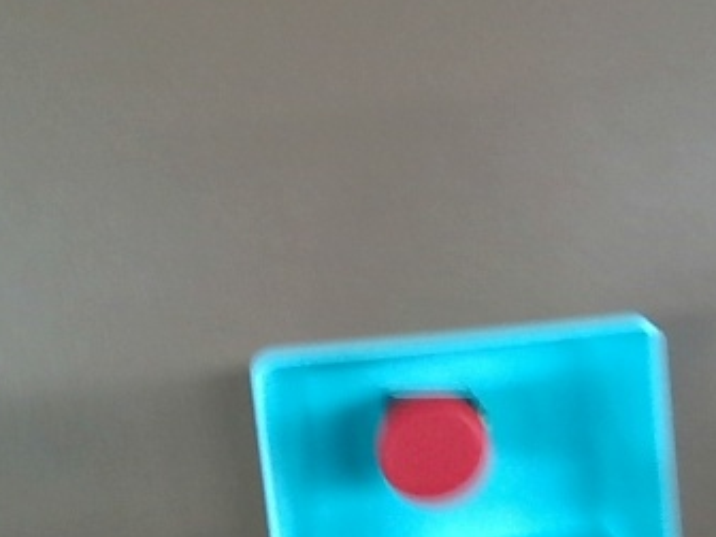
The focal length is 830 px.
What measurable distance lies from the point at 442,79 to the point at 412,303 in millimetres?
96

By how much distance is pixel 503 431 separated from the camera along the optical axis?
355 mm

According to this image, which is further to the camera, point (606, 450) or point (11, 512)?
point (11, 512)

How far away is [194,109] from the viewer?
1.188ft

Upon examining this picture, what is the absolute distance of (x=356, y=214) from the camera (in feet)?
1.175

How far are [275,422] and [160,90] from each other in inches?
5.99

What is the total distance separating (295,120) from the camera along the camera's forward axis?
1.182 feet

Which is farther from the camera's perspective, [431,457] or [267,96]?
[267,96]

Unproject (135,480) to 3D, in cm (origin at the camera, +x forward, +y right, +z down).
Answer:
(35.9, -9.4, 9.1)

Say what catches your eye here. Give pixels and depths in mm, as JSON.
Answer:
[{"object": "cyan box", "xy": [284, 512], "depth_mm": 297}, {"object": "red button", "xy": [429, 452], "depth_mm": 280}]

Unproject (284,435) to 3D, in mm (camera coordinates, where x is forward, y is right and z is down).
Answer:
(311, -27, 63)

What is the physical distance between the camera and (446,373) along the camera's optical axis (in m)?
0.358

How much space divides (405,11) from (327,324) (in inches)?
5.40

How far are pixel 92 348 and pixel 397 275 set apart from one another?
132 millimetres

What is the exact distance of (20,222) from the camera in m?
0.364

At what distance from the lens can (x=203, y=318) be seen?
0.360 m

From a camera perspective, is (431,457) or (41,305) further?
(41,305)

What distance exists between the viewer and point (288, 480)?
1.016ft
